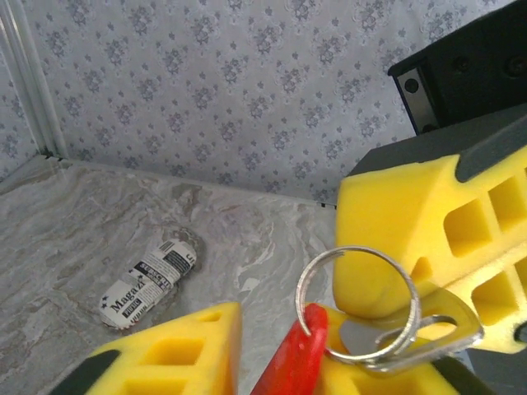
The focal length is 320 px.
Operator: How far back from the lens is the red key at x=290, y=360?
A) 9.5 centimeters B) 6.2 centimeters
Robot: B) 6.2 centimeters
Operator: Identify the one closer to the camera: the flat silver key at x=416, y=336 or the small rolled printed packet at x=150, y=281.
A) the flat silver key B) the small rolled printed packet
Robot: A) the flat silver key
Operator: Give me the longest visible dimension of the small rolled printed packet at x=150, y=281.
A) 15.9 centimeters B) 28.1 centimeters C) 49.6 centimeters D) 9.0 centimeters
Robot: A) 15.9 centimeters
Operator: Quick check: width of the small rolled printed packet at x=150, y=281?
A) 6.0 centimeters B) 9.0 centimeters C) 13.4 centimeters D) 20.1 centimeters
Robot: A) 6.0 centimeters
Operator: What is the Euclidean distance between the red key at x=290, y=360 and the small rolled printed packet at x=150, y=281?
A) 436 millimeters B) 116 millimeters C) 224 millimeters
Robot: A) 436 millimeters
